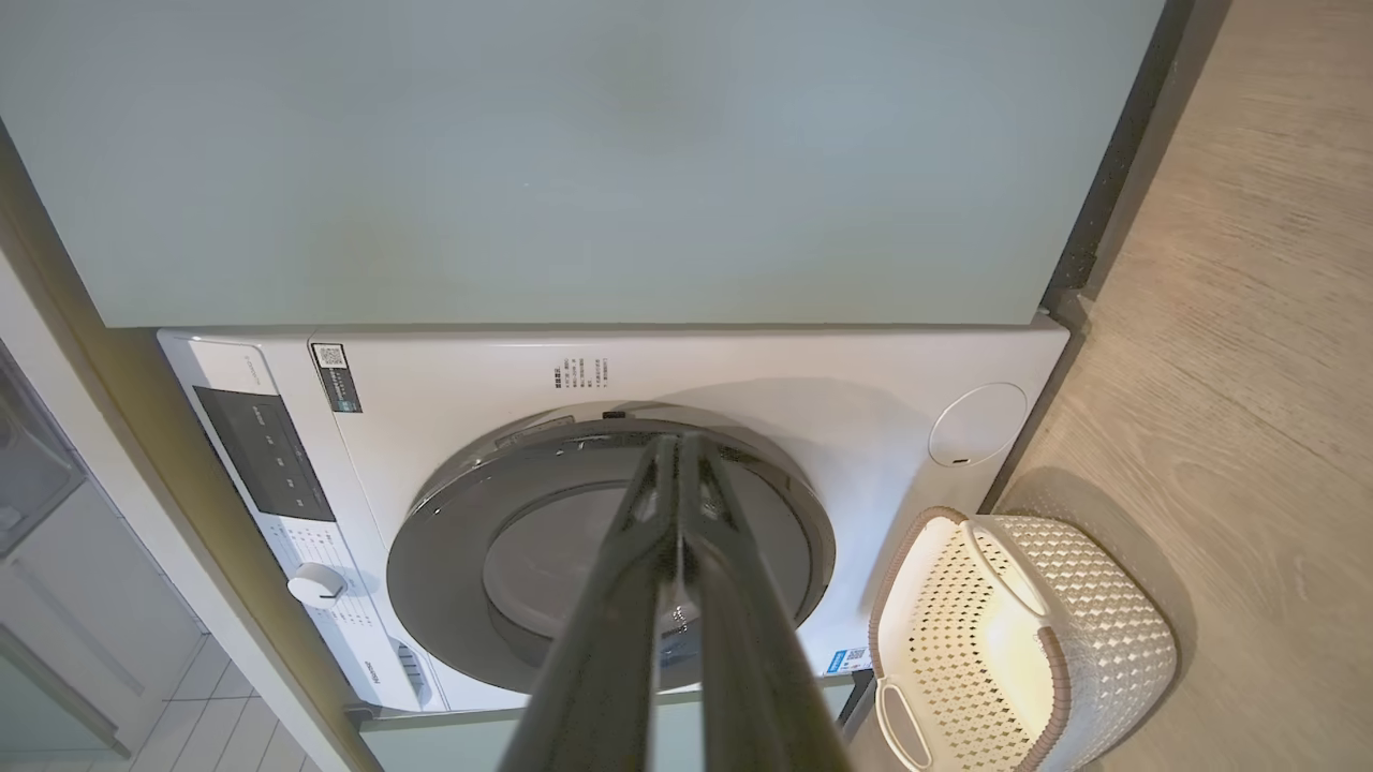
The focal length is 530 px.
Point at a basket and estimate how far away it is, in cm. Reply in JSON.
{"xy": [979, 657], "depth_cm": 65.1}
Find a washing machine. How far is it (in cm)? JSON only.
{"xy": [431, 448], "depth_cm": 47.7}
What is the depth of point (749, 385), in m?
0.49
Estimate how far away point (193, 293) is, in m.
0.37
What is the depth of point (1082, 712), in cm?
38.6
